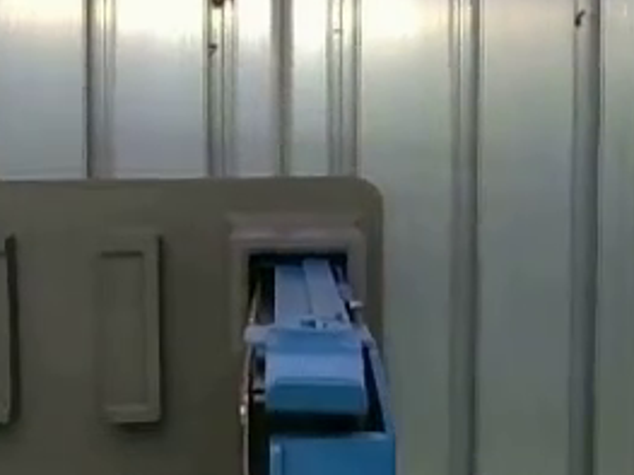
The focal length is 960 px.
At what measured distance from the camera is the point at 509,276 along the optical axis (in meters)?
0.323

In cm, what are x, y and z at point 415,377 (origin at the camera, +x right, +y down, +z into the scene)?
(3.3, 4.6, 32.6)

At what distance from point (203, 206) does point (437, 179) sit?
7.7cm

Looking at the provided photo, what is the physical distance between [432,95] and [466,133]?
0.017 meters

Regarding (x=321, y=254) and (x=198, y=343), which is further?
(x=198, y=343)

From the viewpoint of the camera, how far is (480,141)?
0.317m

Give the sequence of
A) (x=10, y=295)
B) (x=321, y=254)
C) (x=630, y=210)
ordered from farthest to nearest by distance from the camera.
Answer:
1. (x=630, y=210)
2. (x=10, y=295)
3. (x=321, y=254)

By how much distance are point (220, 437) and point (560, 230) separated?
131 mm

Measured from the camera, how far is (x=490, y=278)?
1.060 ft

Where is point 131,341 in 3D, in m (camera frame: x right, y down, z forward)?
(-0.059, 0.032, 0.303)

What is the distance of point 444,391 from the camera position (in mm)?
327

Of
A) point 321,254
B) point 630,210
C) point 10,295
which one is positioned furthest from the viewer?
point 630,210

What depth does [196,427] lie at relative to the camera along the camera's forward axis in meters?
0.315

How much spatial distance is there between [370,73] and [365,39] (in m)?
0.011

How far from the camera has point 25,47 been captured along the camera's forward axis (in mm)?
307

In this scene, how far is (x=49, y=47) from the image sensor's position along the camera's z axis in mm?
307

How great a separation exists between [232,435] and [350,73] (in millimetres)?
125

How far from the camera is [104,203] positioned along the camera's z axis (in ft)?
0.999

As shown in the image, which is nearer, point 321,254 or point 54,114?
point 321,254

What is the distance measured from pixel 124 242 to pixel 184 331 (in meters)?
0.036

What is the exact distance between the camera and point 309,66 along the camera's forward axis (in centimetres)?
31.2

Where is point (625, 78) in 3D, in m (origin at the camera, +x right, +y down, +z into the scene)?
(0.102, -0.053, 0.318)

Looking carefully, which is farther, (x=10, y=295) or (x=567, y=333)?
(x=567, y=333)
